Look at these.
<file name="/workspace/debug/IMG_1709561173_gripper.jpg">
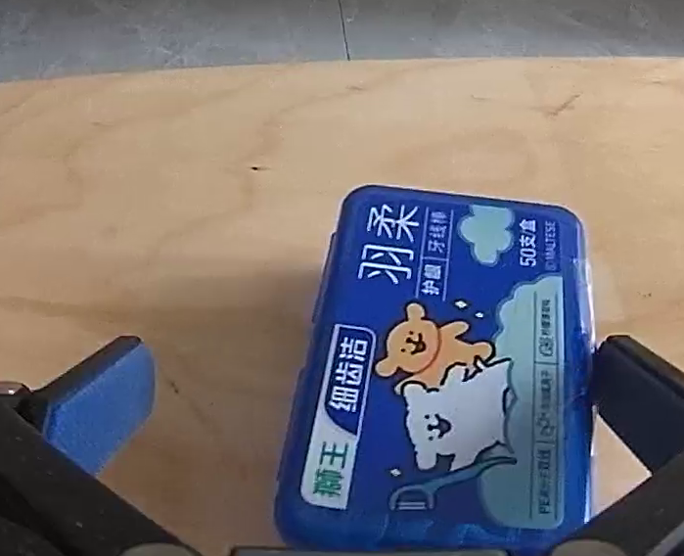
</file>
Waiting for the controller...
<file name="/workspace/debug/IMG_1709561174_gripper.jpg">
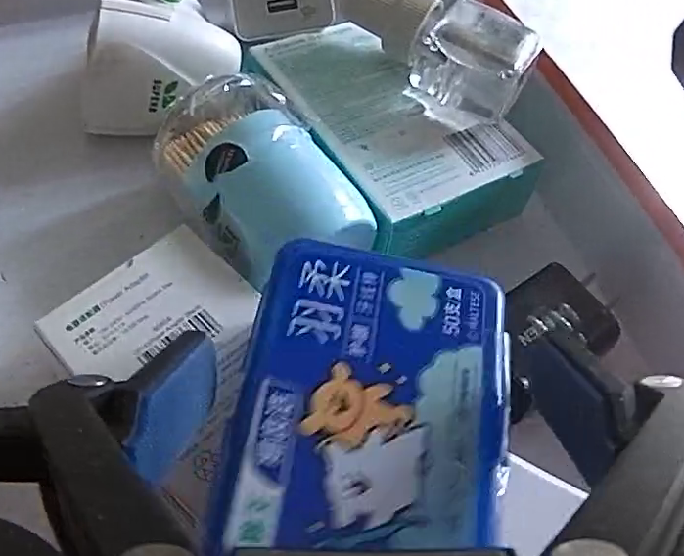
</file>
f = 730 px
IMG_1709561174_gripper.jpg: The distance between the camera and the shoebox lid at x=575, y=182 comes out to 254 mm.
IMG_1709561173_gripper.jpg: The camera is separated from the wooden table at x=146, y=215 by 207 mm.
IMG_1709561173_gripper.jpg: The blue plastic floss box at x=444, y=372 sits 142 mm from the camera.
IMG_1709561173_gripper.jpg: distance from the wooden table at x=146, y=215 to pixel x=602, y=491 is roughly 143 mm
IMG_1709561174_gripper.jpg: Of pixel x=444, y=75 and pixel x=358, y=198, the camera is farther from pixel x=444, y=75.
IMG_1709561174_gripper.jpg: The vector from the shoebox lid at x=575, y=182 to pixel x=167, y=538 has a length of 219 mm.
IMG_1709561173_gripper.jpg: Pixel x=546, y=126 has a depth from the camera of 230 mm.
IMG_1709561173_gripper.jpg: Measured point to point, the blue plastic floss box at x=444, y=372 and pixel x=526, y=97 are 133 mm apart.
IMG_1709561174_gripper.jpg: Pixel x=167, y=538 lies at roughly 69 mm from the camera.
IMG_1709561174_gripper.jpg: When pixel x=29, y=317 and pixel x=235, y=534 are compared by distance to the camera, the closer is pixel x=235, y=534.
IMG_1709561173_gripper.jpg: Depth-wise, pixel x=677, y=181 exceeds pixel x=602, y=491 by 59 mm.
